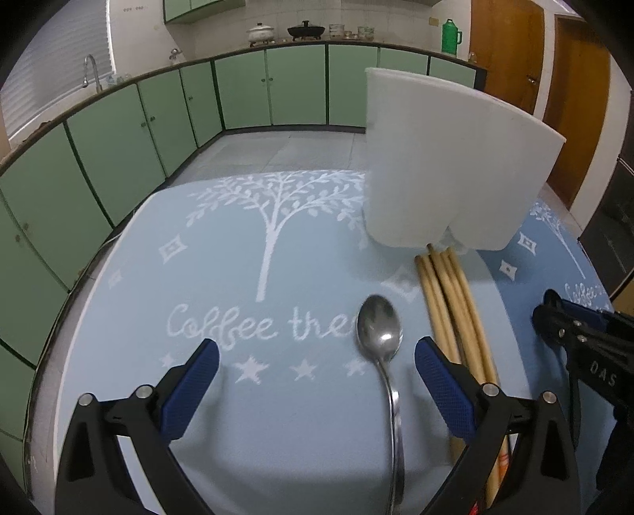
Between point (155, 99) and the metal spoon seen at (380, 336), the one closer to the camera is the metal spoon seen at (380, 336).
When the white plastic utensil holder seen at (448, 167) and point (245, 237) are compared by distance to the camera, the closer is the white plastic utensil holder seen at (448, 167).
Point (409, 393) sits 4.4 inches from the camera.
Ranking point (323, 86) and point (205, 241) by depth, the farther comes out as point (323, 86).
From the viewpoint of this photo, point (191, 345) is 5.1 inches away.
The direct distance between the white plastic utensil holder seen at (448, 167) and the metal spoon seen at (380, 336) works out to 4.2 inches.
